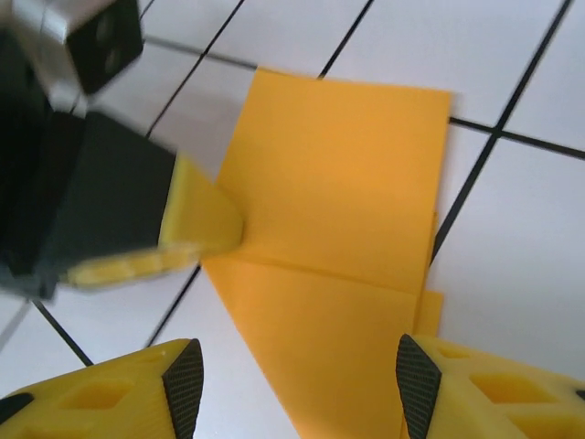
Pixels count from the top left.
[request] closer to camera: the surface at <105, 270> or the surface at <155, 376>?
[reply] The surface at <155, 376>
[request] how far away is the surface at <204, 270> from the camera in this shot
Use mm. A rough figure will do.
[reply] ~192 mm
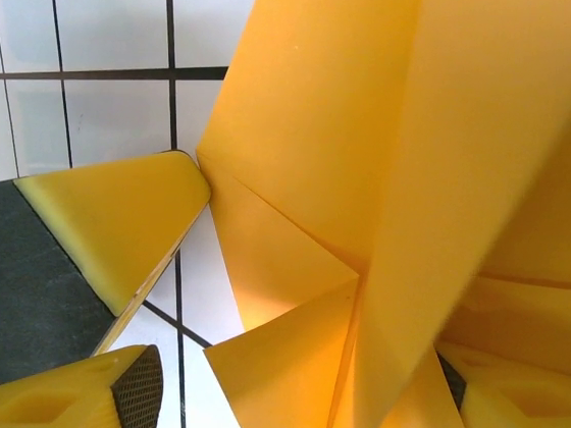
[request] closer to camera: the surface at <559, 351> or the surface at <241, 213>?
[reply] The surface at <559, 351>
[request] how far away is the surface at <322, 176> from the camera in this shot
Use mm. A rough figure will do.
[reply] ~105 mm
